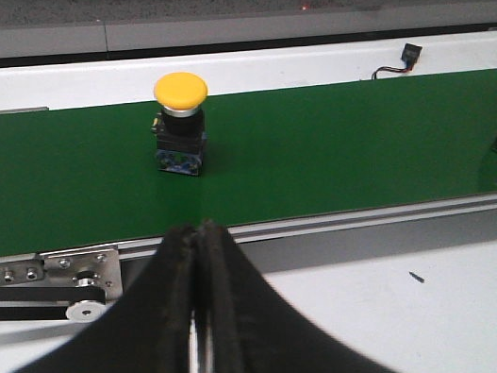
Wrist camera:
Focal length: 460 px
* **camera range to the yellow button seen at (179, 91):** 0.310 meters
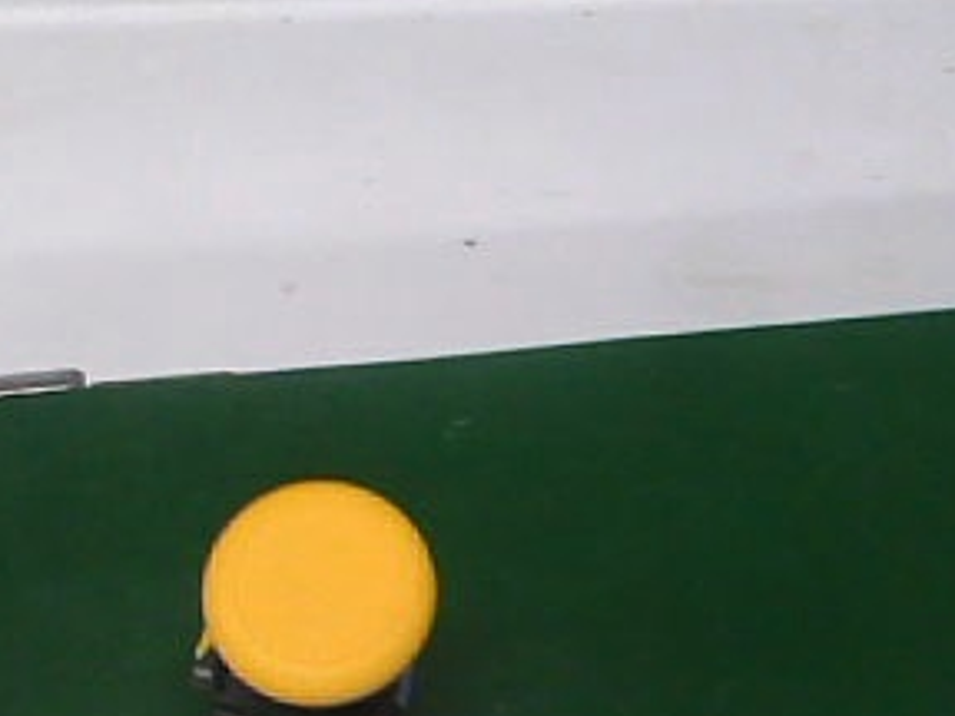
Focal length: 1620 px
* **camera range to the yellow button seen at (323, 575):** 0.282 meters
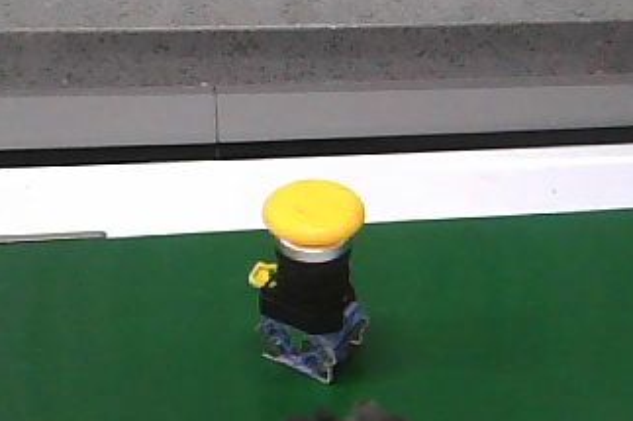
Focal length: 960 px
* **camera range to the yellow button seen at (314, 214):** 0.342 meters
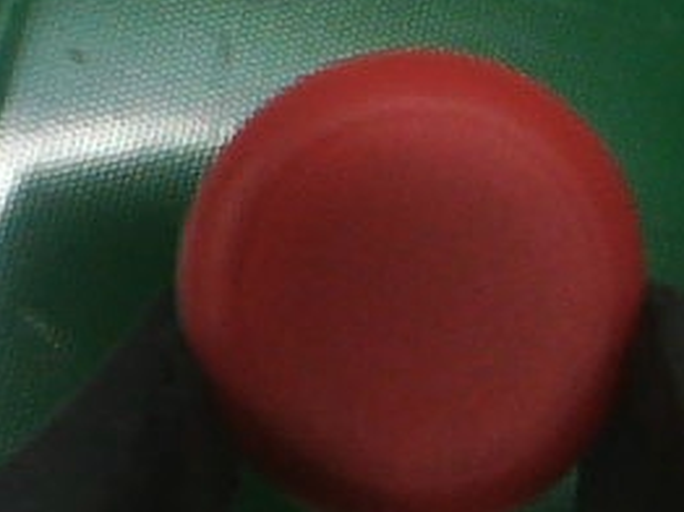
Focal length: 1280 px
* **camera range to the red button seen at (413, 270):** 0.111 meters
